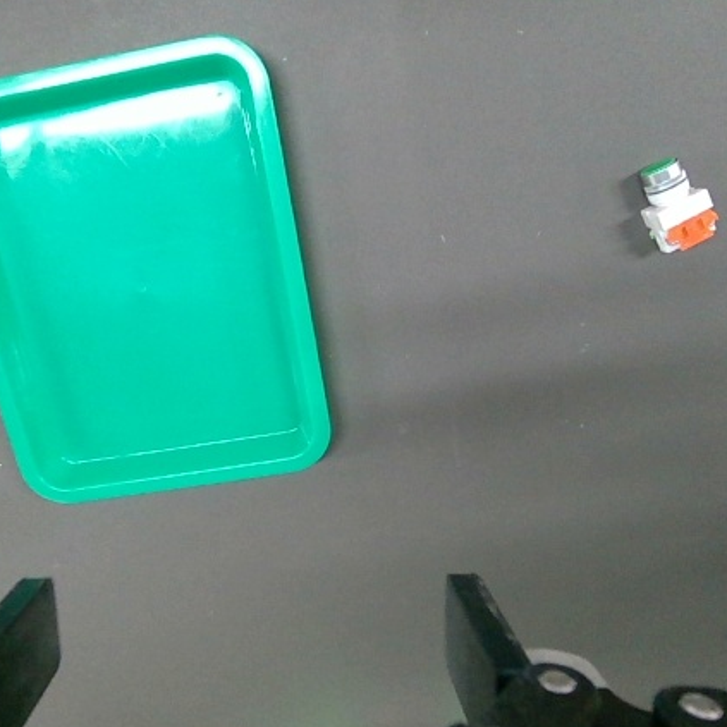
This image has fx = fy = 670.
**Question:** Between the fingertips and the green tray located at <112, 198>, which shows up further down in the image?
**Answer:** the fingertips

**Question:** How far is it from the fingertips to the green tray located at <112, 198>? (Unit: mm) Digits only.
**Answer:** 424

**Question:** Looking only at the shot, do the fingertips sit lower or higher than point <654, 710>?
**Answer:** higher

